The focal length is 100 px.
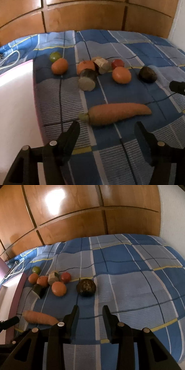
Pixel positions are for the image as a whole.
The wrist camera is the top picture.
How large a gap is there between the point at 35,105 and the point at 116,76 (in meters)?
0.151

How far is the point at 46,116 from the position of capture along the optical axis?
0.157 metres

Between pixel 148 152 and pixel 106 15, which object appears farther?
pixel 106 15

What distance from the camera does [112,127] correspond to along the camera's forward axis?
0.461 feet

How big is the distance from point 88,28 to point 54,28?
16.2 cm

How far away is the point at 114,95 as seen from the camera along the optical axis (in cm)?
18.3

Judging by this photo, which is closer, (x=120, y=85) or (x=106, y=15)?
(x=120, y=85)

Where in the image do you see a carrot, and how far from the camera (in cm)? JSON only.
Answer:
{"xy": [116, 112], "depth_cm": 13.5}

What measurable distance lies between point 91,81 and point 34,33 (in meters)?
0.431

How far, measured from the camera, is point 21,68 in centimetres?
22.3

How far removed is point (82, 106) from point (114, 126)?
6.2 cm

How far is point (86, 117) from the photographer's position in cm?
13.5

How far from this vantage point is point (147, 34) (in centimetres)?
48.5

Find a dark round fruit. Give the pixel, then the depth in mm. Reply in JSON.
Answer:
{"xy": [147, 74], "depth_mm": 197}

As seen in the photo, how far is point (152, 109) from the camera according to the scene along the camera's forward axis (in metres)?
0.157

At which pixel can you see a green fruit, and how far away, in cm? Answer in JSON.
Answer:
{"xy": [55, 56], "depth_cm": 24.5}

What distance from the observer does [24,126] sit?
0.464ft

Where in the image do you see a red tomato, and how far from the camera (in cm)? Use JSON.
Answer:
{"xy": [117, 63], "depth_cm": 22.2}

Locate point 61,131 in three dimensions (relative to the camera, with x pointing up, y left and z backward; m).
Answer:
(-0.057, 0.047, -0.139)

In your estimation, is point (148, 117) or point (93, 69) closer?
point (148, 117)

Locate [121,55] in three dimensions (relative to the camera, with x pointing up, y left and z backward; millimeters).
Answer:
(109, -81, -277)
